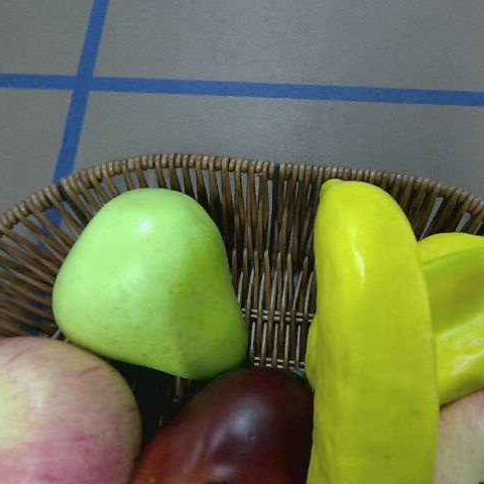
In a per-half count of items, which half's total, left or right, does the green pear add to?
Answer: left
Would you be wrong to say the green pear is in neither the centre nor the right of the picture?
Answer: no
